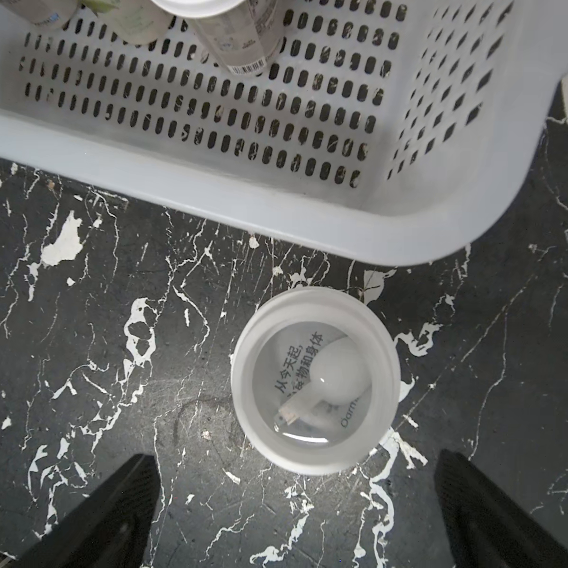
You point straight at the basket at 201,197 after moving 0.032m left and 0.066m up.
